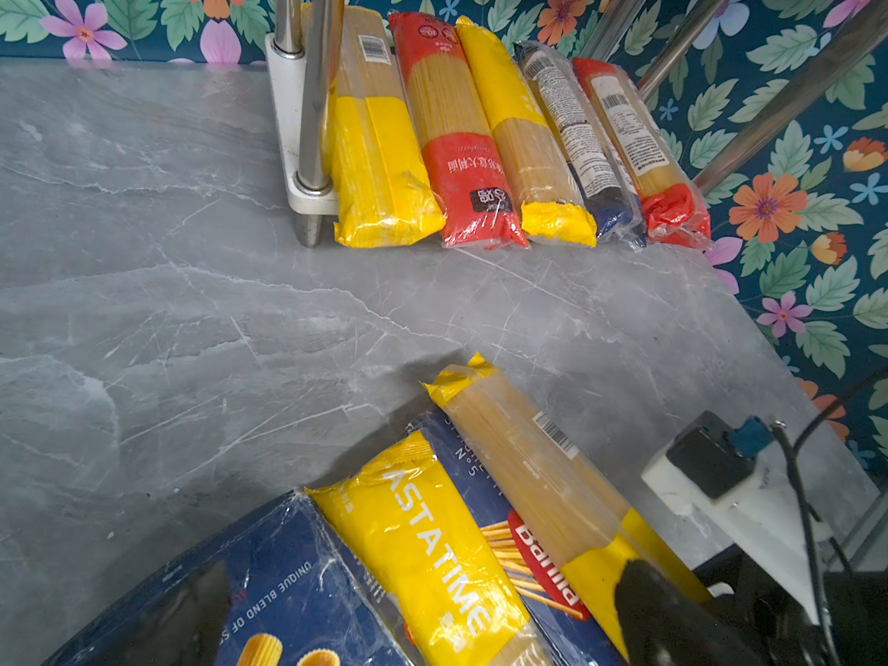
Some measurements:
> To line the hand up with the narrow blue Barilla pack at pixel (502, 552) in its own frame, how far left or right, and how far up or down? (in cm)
right 5.1 centimeters, then down 15.9 centimeters
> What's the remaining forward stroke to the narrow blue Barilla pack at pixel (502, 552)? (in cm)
13.2 centimeters
